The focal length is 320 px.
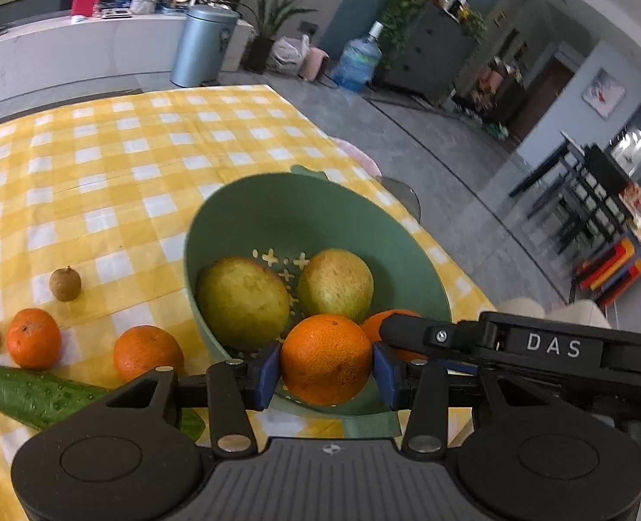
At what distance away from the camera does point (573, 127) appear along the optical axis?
9.260 ft

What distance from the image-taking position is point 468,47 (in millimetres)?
2516

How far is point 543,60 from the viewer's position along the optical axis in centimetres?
334.1

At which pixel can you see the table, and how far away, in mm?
(113, 156), 290 mm

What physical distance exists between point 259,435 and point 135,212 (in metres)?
0.216

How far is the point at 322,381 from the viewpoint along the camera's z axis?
122mm

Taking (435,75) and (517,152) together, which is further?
(517,152)

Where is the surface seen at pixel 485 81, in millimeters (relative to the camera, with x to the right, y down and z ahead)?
(2239, -2483, 3559)

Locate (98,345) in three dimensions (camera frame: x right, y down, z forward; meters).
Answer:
(-0.152, 0.056, 0.179)

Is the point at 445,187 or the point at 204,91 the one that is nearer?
the point at 204,91

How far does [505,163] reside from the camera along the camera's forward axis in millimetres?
3043

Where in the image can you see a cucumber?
[39, 397]

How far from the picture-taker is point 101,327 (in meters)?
0.188

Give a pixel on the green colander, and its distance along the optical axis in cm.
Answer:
[225,225], 22.3 cm

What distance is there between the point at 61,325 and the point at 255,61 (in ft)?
6.339

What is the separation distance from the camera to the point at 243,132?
0.415 m

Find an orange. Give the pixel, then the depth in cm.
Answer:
[325, 359], 12.3 cm

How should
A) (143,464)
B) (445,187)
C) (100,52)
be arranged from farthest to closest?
(445,187)
(100,52)
(143,464)

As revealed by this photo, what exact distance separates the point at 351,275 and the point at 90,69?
1.577 m

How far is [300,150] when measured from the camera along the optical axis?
1.442 ft

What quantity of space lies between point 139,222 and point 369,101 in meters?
2.314
